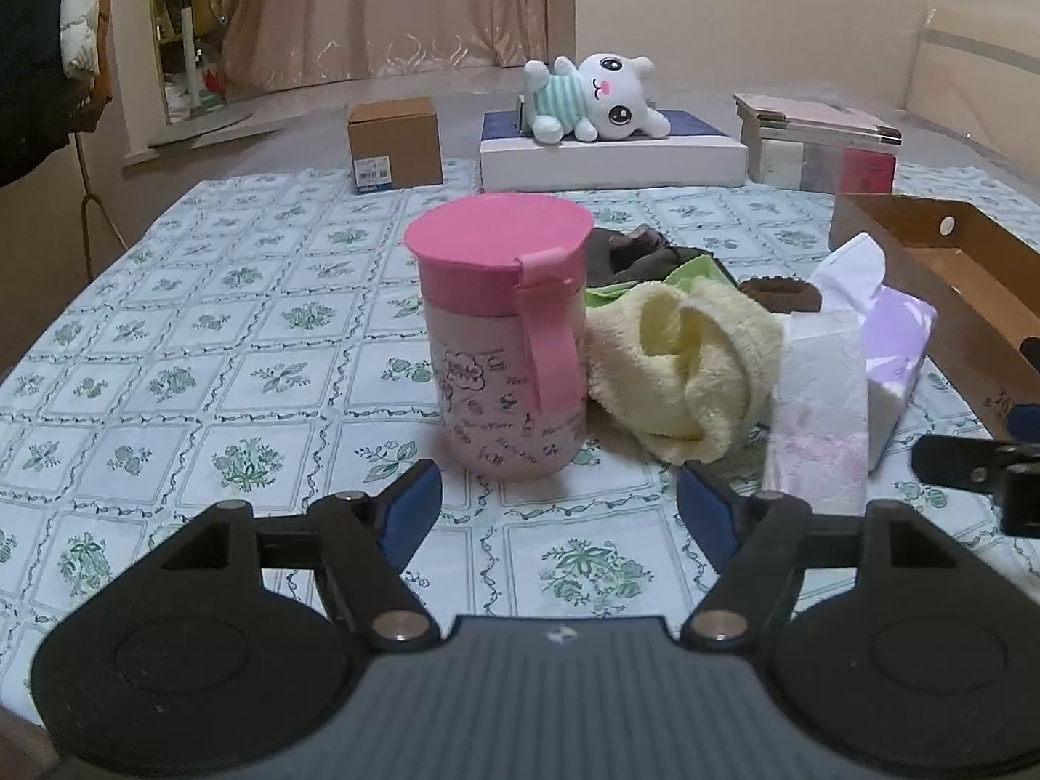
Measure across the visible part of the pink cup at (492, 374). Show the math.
Actual span: about 15.3 cm
Endpoints: (489, 476), (500, 193)
Span in pixels = sqrt((500 - 489)^2 + (476 - 193)^2) = 283 px
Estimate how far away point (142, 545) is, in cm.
22.6
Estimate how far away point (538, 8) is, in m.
1.818
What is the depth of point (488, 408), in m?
0.267
